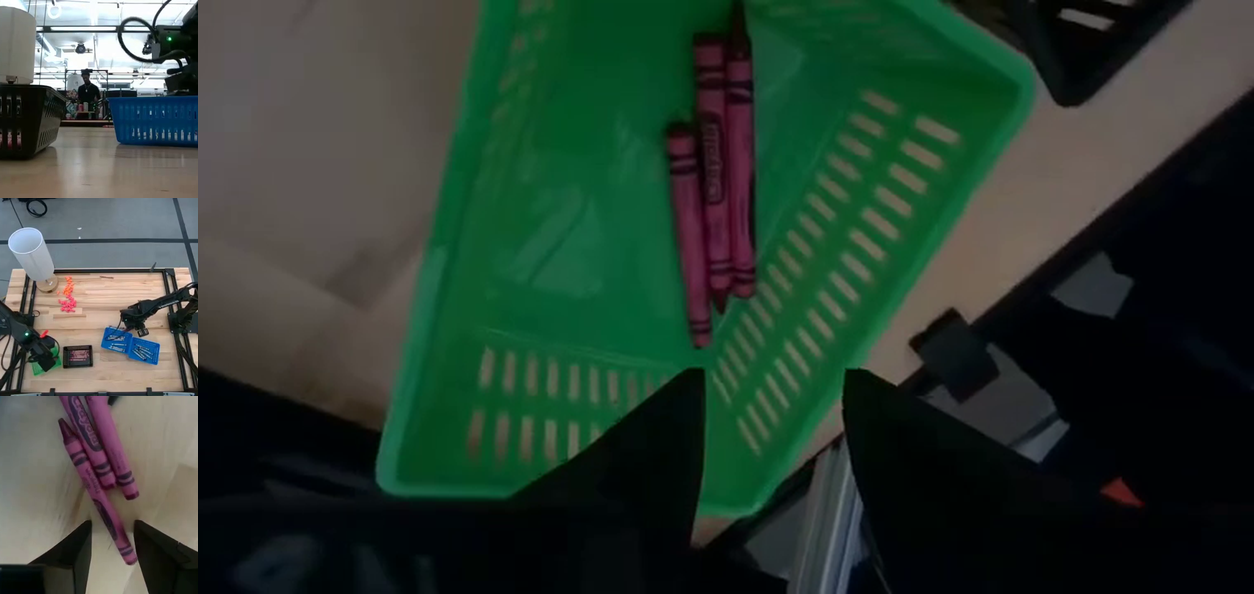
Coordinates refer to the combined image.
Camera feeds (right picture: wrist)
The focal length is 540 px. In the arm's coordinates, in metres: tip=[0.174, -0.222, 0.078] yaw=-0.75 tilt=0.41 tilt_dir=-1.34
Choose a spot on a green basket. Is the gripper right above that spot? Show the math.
Green basket: pixel (611, 283)
Spot straight below the gripper: (680, 237)
Offset right in the image ≈ -0.023 m
Offset up in the image ≈ -0.018 m
Image right, in the arm's axes = (cos(yaw), sin(yaw)) = (cos(-0.75), sin(-0.75)) = (0.732, -0.682)
Image up, in the arm's axes = (-sin(yaw), cos(yaw)) = (0.682, 0.732)
Move = offset right × image right + offset up × image up = -0.023 × (0.732, -0.682) + (-0.018) × (0.682, 0.732) = (-0.029, 0.003) m
Goal = tip + move = (0.174, -0.222) + (-0.029, 0.003) = (0.145, -0.219) m
Length of the move = √((-0.029)² + 0.003²) = 0.029 m
Lined up (within 0.02 m)? 0.029 ≥ 0.02, so no
